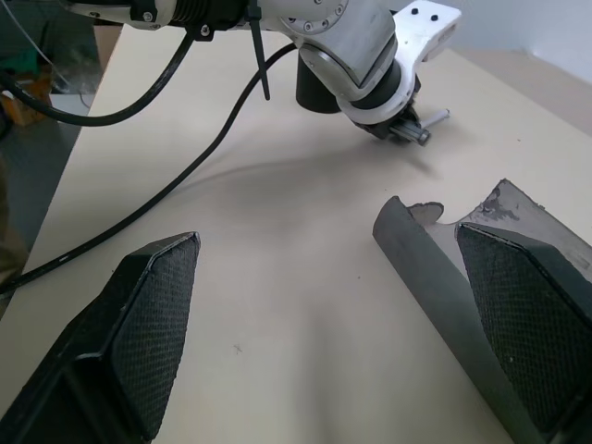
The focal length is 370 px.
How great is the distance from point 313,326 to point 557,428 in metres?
0.150

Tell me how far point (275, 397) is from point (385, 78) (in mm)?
231

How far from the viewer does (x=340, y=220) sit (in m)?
0.275

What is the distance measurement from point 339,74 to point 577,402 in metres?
0.236

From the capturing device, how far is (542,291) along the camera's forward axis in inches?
2.63

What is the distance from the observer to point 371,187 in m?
0.310

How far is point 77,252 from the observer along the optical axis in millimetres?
231

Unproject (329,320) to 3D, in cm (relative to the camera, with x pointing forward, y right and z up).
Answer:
(21.1, 2.2, -5.7)

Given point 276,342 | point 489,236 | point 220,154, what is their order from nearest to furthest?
point 489,236, point 276,342, point 220,154

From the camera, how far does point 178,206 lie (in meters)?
0.272

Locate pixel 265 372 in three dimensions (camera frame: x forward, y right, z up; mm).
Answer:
(185, -13, -76)

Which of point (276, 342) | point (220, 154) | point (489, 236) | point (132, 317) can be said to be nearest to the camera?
point (132, 317)

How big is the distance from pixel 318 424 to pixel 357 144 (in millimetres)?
258

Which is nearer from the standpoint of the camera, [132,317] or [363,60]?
[132,317]

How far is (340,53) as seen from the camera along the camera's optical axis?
0.241 metres

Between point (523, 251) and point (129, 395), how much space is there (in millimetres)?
79

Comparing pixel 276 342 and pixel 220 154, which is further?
pixel 220 154

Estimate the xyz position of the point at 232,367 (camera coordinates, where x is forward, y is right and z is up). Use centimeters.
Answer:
(18.5, -3.0, -7.4)

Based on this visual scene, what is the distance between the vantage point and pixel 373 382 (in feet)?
0.609

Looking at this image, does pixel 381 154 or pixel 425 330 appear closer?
pixel 425 330

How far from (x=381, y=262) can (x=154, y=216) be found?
6.46 inches

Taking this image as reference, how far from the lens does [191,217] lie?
26.4 centimetres

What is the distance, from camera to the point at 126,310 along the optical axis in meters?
0.061
